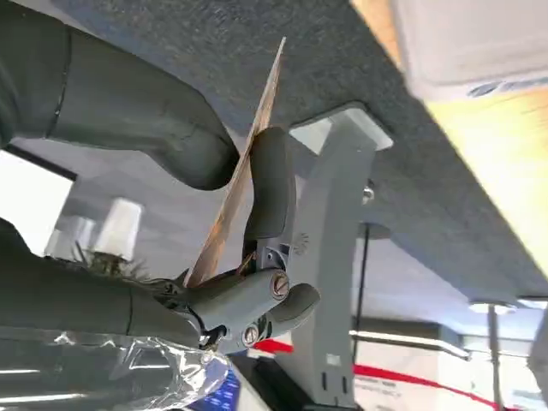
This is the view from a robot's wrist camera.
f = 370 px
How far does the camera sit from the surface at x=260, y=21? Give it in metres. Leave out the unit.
1.169
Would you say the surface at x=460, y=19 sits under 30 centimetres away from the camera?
yes
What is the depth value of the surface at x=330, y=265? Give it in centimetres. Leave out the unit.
127.9
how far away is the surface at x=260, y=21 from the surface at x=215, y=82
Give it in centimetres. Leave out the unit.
36.8
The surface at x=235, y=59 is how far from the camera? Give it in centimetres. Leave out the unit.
133.9
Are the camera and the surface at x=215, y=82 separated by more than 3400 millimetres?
no
